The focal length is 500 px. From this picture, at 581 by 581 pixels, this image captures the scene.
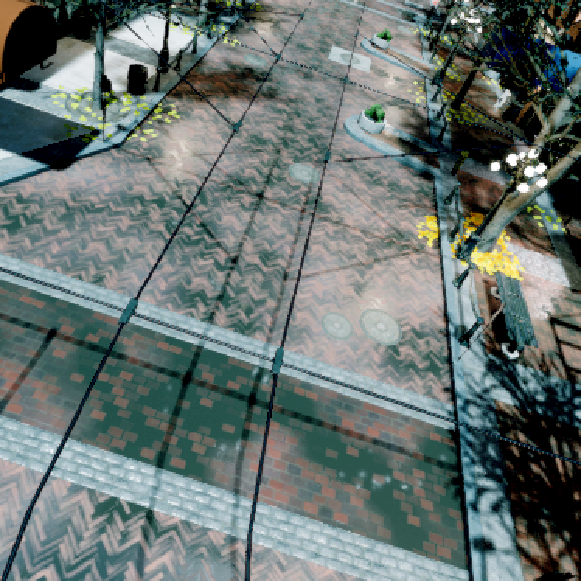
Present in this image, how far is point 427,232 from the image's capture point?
50.1 ft

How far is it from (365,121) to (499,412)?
37.3ft

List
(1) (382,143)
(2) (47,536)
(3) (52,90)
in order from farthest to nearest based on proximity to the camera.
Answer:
(1) (382,143), (3) (52,90), (2) (47,536)

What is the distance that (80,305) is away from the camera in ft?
33.0

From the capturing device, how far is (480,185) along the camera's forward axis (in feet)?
59.2

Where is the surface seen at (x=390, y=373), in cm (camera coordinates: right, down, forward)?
(217, 174, 1119)

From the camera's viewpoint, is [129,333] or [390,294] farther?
[390,294]

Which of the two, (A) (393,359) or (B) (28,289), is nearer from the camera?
(B) (28,289)

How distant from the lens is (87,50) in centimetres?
1693

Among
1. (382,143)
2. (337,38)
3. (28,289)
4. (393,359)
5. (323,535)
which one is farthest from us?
(337,38)

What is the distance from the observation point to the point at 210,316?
10.8 metres

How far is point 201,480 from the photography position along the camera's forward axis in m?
8.55

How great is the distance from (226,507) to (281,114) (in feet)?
45.4

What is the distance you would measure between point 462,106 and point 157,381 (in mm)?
20065

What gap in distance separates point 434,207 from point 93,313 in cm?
1124

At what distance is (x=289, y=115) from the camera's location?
1800 centimetres

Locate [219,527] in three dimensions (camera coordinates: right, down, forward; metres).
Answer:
(-1.11, 3.62, 8.18)

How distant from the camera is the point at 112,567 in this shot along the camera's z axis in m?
7.42

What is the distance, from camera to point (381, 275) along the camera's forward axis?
43.6 ft

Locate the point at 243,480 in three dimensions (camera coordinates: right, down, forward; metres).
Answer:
(-0.81, 3.13, 8.75)

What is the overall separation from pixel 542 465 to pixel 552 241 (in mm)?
8714

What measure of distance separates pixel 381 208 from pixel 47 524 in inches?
464
